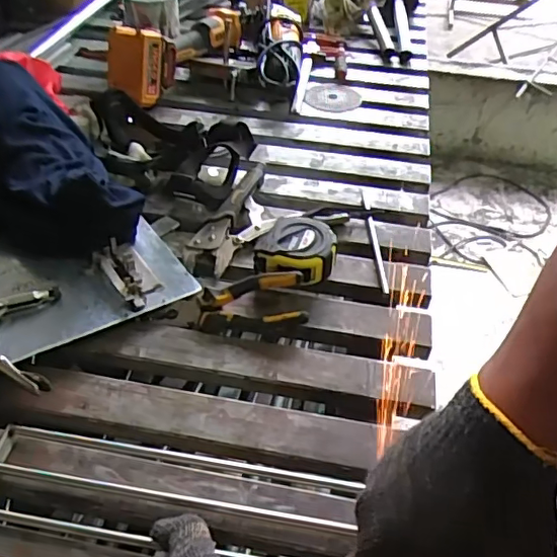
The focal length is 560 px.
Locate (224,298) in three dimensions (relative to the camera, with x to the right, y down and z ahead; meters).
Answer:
(-0.058, 0.021, 0.608)

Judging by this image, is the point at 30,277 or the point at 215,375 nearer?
the point at 215,375

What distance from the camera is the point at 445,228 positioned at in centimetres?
209.9

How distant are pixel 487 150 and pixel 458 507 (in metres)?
2.243

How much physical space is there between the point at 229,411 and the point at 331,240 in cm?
22.9

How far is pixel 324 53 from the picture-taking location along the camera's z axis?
1.075m

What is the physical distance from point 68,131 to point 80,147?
0.033 m

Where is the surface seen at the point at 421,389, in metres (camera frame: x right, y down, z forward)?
(0.139, 0.107, 0.546)

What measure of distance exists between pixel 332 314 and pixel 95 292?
0.842 feet

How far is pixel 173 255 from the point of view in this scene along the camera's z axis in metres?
0.670

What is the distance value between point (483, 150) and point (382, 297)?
189.0cm

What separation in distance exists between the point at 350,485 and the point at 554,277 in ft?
0.825

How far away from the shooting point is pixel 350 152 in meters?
0.866

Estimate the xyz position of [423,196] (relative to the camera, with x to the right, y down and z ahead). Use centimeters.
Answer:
(20.2, -11.3, 78.3)

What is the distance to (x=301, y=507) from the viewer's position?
18.66 inches

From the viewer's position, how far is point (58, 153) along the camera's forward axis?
700 mm

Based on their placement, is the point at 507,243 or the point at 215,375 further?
the point at 507,243

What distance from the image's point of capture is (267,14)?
3.488ft

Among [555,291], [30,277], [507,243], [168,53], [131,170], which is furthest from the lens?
[507,243]

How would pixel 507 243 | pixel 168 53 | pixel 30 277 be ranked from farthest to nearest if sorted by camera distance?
pixel 507 243, pixel 168 53, pixel 30 277

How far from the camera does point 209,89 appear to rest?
0.970 metres

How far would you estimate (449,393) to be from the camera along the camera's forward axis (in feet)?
5.380

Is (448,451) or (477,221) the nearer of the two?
(448,451)
